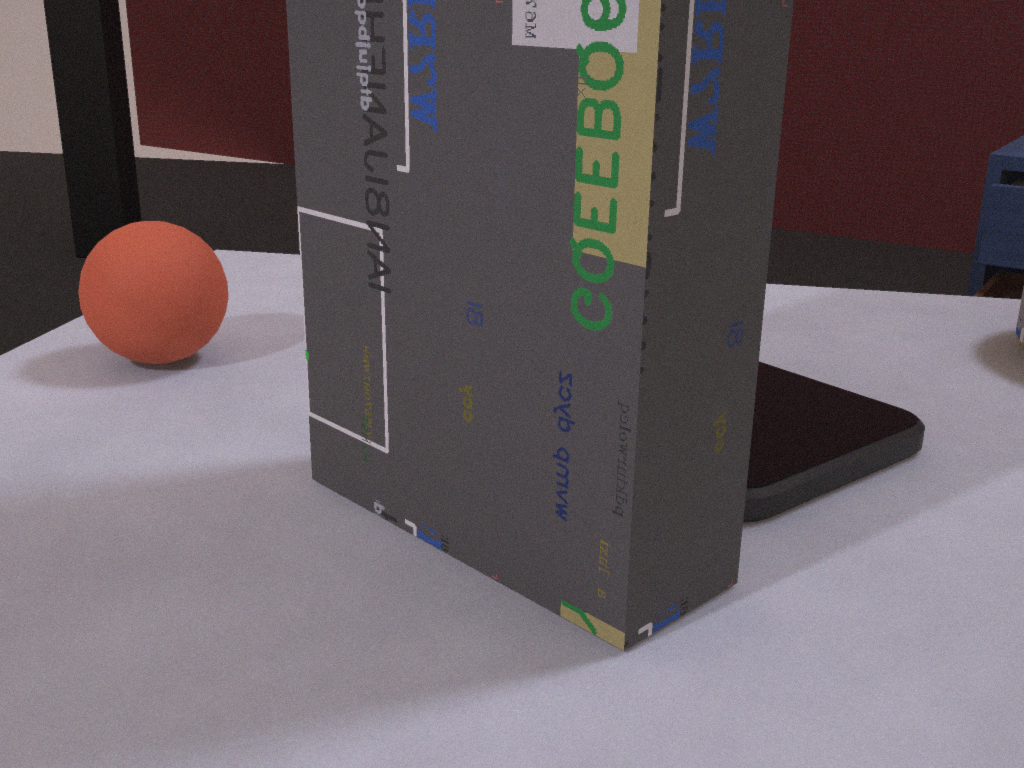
- depth of the ball at column 153, row 292 (millimeters): 306
- point column 554, row 133 z distance from camera (millimeters): 173
- point column 599, row 384 camera range (millimeters): 178
- point column 736, row 286 → the ball at column 153, row 292 length (millimeters): 186
- point column 736, row 286 observed depth (millimeters): 184
